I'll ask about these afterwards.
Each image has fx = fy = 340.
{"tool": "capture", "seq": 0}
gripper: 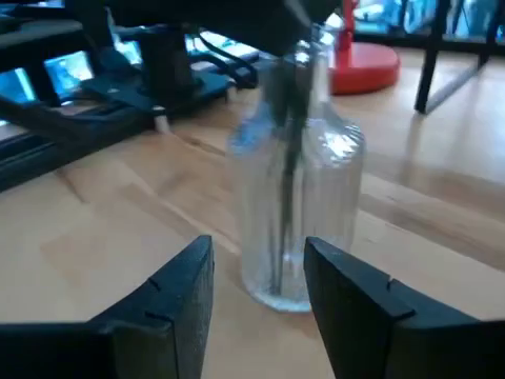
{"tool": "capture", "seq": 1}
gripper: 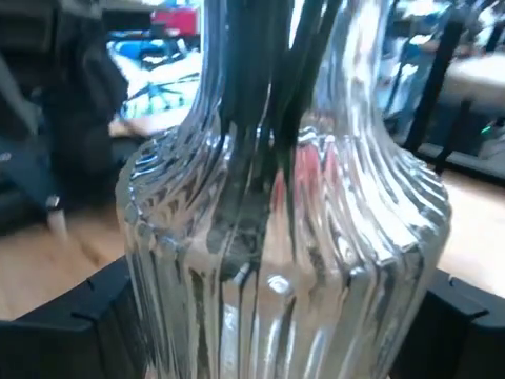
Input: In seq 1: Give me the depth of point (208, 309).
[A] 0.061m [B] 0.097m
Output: A
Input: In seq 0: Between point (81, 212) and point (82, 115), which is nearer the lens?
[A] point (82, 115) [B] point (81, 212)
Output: B
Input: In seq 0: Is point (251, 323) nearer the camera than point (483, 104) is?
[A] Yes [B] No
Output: A
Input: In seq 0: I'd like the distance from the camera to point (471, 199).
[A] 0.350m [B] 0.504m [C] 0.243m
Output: C
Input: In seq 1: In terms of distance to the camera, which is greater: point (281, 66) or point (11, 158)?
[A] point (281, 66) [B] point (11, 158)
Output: B
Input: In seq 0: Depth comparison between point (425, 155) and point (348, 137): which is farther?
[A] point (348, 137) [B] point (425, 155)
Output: B
